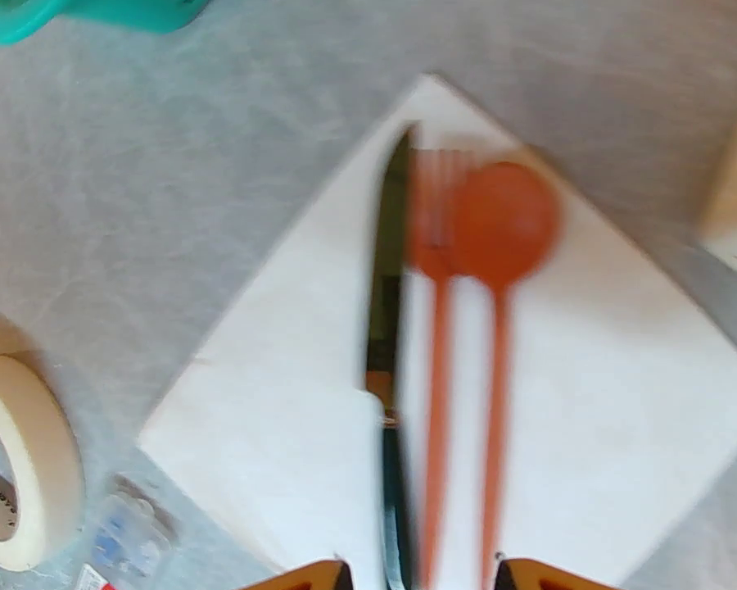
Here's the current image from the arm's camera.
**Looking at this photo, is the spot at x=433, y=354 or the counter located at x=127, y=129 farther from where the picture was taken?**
The counter located at x=127, y=129

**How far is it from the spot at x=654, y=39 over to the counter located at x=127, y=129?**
24.0cm

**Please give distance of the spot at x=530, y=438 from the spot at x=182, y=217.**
17.0cm

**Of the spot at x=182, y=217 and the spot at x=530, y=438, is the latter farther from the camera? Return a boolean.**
False

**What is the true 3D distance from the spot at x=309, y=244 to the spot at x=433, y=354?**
6.4cm

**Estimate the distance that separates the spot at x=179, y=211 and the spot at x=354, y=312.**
9.0cm

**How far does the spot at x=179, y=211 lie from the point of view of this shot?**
22.9cm

